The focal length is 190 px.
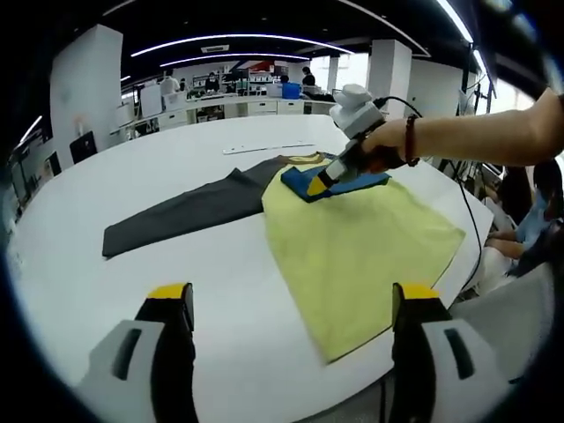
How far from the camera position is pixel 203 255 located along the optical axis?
8.79 inches

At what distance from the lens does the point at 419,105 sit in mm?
3339

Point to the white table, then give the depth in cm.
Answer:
[176,168], 42.4 cm

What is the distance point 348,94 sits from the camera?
0.727ft

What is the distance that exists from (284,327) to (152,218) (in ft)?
0.90

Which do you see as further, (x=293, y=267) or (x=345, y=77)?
(x=345, y=77)

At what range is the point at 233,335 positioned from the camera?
0.481 feet

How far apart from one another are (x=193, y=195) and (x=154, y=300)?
28.9 cm

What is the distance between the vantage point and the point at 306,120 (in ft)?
3.16

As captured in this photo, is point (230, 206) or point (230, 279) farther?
point (230, 206)

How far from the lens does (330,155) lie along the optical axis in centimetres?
52.6

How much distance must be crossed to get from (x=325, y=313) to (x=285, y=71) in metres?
6.20

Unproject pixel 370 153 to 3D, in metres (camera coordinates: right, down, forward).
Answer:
(0.116, -0.078, 0.244)

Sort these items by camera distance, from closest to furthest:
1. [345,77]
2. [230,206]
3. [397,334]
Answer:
[397,334], [230,206], [345,77]

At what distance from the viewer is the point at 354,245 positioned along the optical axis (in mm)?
251

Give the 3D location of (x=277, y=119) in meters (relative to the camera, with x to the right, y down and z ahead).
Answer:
(-0.073, -0.481, 0.937)

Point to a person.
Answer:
(532, 212)

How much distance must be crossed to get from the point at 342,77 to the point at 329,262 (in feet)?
20.85

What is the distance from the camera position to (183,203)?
0.30m
